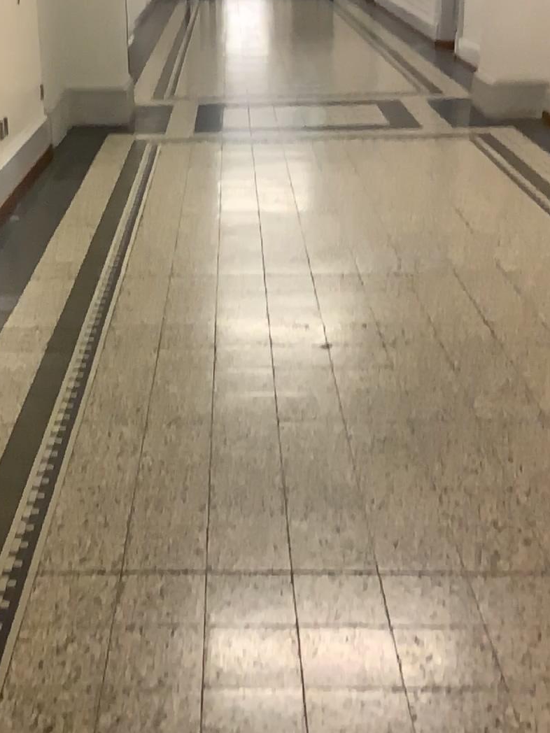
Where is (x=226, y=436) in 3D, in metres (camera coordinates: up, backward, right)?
(-0.21, -3.43, -0.15)

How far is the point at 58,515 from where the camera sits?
297 centimetres

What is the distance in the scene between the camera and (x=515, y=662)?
2436mm

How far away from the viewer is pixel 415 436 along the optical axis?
135 inches

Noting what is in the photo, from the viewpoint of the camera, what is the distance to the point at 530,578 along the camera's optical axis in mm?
2722

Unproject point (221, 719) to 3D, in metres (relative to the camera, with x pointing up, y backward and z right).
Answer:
(-0.68, -2.24, -0.11)

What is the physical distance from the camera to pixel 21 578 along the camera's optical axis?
2.68 metres

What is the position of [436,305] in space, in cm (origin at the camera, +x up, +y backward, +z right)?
(24, -448, 64)

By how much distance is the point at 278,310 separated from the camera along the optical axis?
4436 millimetres

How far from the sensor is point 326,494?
3091 millimetres

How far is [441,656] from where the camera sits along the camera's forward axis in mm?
2445

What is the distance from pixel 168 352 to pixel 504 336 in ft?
4.05

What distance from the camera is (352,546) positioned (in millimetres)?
2840
